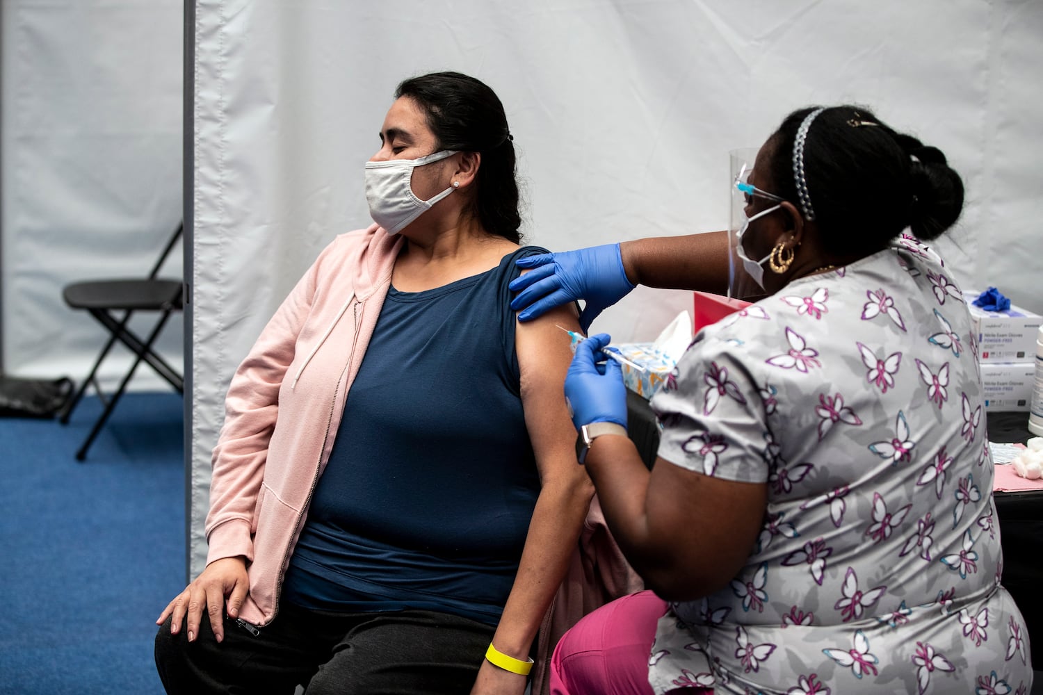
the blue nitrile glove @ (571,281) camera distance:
6.9 ft.
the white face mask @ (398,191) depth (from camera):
6.9 ft.
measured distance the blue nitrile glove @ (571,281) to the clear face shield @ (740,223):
1.4 ft.
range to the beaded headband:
5.3 ft.
